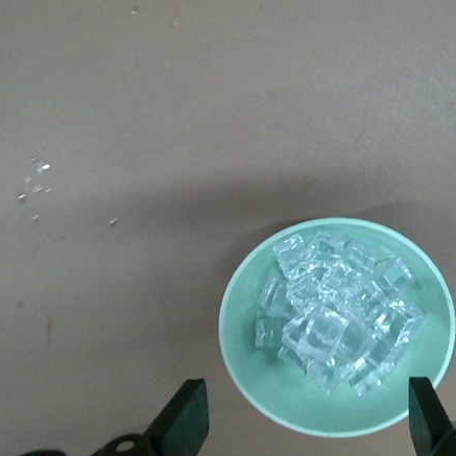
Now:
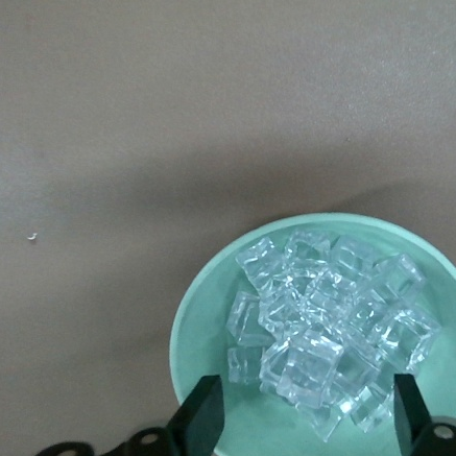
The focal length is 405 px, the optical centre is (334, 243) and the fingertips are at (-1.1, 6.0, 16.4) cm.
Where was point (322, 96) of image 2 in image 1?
[347, 132]
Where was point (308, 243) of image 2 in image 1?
[327, 242]
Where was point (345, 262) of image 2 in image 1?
[355, 257]
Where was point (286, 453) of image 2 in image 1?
[295, 404]
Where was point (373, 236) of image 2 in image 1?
[377, 241]
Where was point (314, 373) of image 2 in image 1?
[326, 337]
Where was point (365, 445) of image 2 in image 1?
[358, 403]
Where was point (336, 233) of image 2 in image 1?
[349, 236]
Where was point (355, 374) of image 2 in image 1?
[354, 346]
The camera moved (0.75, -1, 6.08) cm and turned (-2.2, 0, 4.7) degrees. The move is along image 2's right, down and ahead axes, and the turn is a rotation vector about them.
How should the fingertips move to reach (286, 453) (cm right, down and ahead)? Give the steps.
Same point in image 1: (295, 404)
Lens distortion: small
Without the rotation = (295, 404) rotated by (2.2, 0, -4.7) degrees = (308, 389)
Parallax in y = 389 − 453 = -64 px
Pixels from centre = 389 − 243 = 146 px
Depth = (focal length × move down − pixels from centre × move ahead) ÷ parallax = (405 × (-1) − 146 × 6.08) ÷ (-64) = (-405 − 887.68) ÷ (-64) = -1292.68 ÷ (-64) = 20.2 cm
Right of the camera = (x − centre x) × depth ÷ focal length = (286 − 334) × 20.2 ÷ 405 = -2.4 cm
Down from the camera = (y − centre y) × depth ÷ focal length = (453 − 243) × 20.2 ÷ 405 = 10.5 cm
From the fingertips = (right, down, depth) − fingertips = (-2.4, 10.5, 20.2) − (-1.1, 6.0, 16.4) = (-1.3, 4.5, 3.8) cm
Between the fingers? no
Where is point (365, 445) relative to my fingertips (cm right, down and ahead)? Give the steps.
Same point in image 1: (358, 403)
Lens distortion: small
Without the rotation = (358, 403) rotated by (2.2, 0, -4.7) degrees = (370, 383)
Parallax in y = 383 − 445 = -62 px
Pixels from centre = 383 − 243 = 140 px
Depth = (focal length × move down − pixels from centre × move ahead) ÷ parallax = (405 × (-1) − 140 × 6.08) ÷ (-62) = (-405 − 851.2) ÷ (-62) = -1256.2 ÷ (-62) = 20.3 cm
Right of the camera = (x − centre x) × depth ÷ focal length = (365 − 334) × 20.3 ÷ 405 = 1.6 cm
Down from the camera = (y − centre y) × depth ÷ focal length = (445 − 243) × 20.3 ÷ 405 = 10.1 cm
From the fingertips = (right, down, depth) − fingertips = (1.6, 10.1, 20.3) − (-1.1, 6.0, 16.4) = (2.7, 4.1, 3.9) cm
Between the fingers? no
